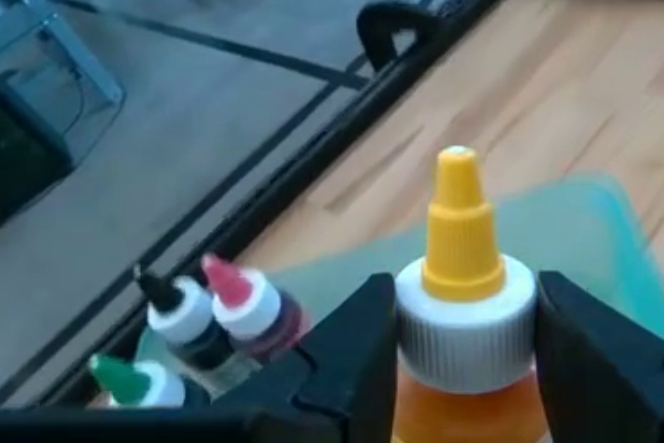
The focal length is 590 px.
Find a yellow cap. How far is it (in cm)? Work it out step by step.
Location: (463, 271)
Edge pixels: (463, 148), (463, 301)
Apparent size = 301 - 148 = 153 px
Actual size: about 2.5 cm
Distance from the camera = focal length * actual size / apparent size = 590 * 2.5 / 153 = 9.6 cm
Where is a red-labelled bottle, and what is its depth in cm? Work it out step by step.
Location: (263, 319)
Edge pixels: (223, 326), (267, 282)
Apparent size = sqrt((267 - 223)^2 + (326 - 282)^2) = 62 px
Actual size: about 2.7 cm
Distance from the camera = focal length * actual size / apparent size = 590 * 2.7 / 62 = 25.7 cm
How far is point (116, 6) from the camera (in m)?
3.71
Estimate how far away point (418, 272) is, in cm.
10.5
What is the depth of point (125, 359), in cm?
38.8
